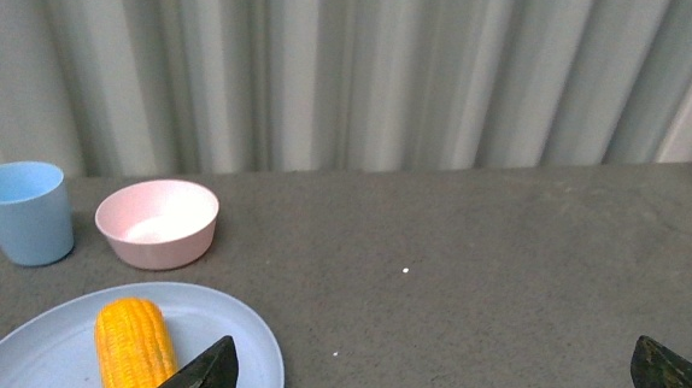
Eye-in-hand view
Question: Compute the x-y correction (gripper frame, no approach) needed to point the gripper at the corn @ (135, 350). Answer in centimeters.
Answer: left 18.9, then down 17.0

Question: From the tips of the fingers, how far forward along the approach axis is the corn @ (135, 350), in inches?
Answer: 7.1

